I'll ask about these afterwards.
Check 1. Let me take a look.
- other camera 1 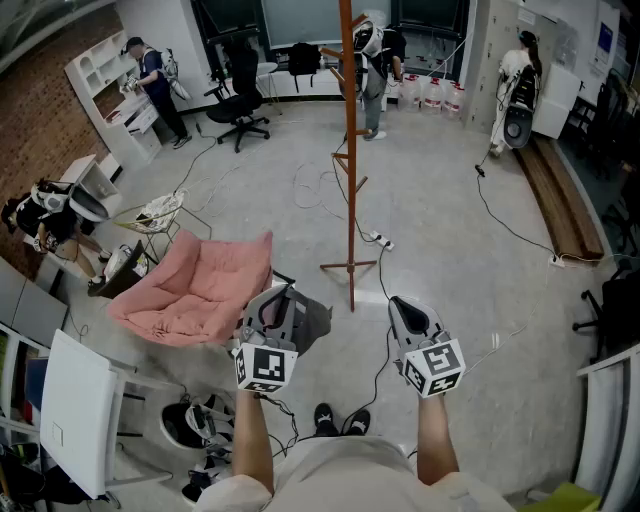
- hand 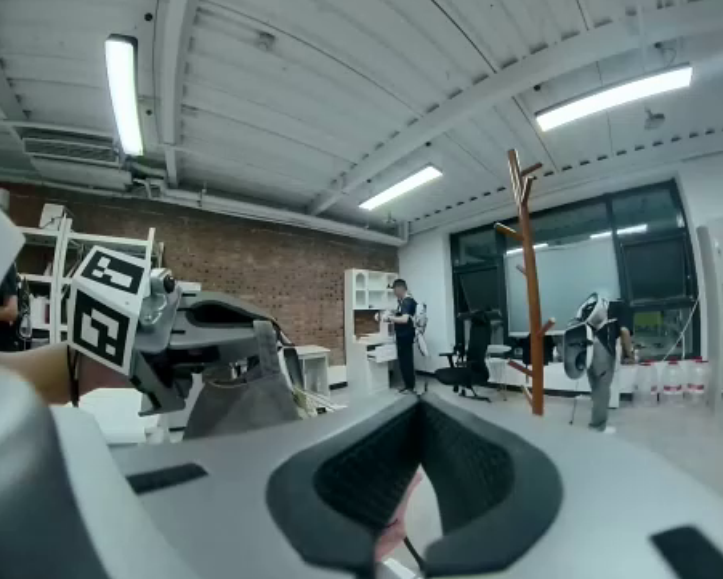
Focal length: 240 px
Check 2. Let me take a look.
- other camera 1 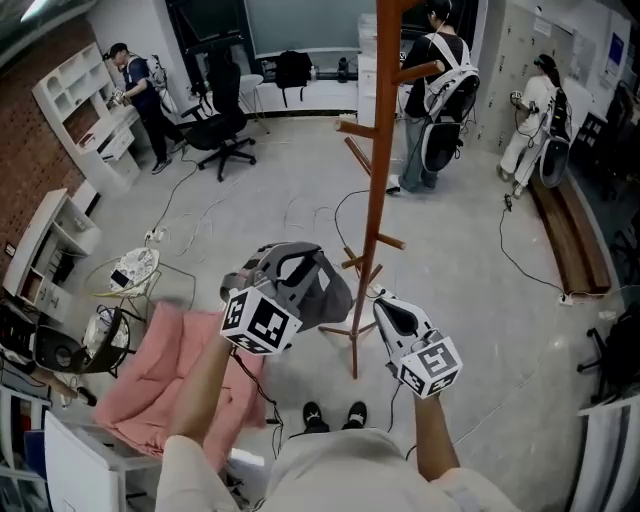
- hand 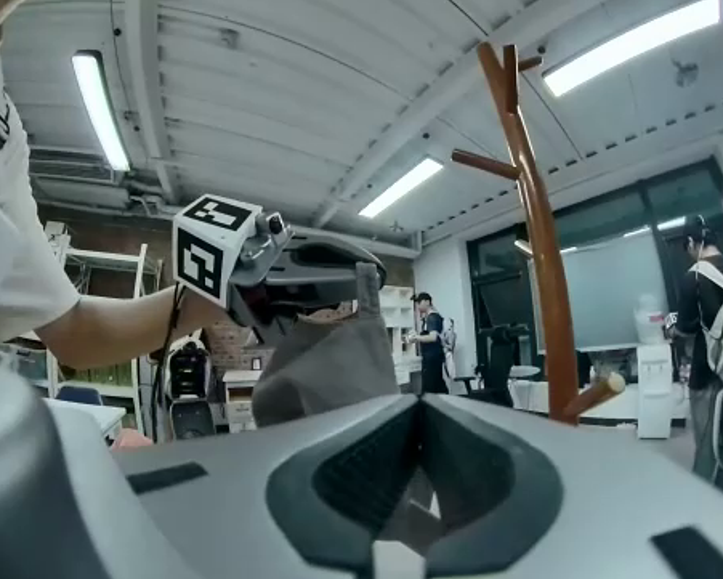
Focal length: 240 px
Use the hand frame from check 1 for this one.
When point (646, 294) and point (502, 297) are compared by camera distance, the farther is point (502, 297).
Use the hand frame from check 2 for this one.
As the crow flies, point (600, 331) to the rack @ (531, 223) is nine feet.
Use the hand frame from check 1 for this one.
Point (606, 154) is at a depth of five feet.
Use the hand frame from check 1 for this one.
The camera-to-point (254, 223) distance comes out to eleven feet.
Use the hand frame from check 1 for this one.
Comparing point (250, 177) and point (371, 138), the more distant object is point (250, 177).
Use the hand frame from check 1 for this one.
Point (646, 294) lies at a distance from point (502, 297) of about six feet.
